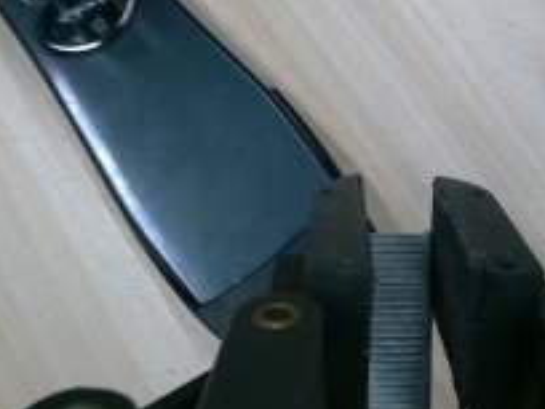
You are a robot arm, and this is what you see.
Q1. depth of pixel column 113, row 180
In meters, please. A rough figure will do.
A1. Roughly 0.15 meters

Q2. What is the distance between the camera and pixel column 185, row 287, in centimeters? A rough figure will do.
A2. Roughly 14 centimeters

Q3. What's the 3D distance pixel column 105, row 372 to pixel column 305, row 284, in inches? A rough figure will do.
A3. Roughly 4 inches

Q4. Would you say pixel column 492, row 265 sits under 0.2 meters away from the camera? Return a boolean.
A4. True

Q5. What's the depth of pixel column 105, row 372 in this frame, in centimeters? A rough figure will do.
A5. Roughly 16 centimeters

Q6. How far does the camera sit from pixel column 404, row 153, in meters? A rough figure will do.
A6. Roughly 0.15 meters

